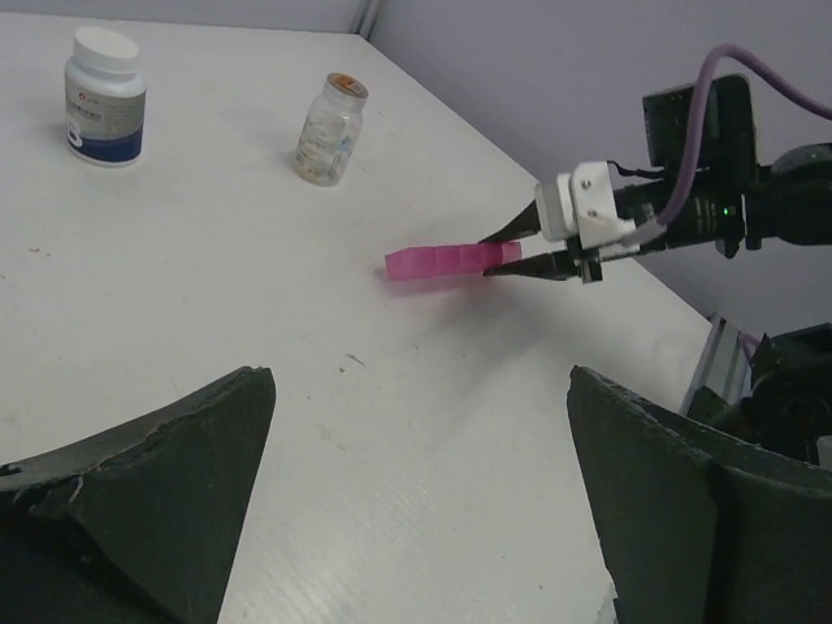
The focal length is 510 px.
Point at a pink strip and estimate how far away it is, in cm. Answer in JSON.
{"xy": [414, 263], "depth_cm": 42.9}
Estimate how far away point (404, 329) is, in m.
0.42
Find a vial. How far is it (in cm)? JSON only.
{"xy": [330, 130], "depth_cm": 45.8}
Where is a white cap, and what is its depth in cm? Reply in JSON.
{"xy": [102, 48], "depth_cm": 33.9}
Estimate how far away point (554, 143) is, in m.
0.75
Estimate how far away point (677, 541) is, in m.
0.08
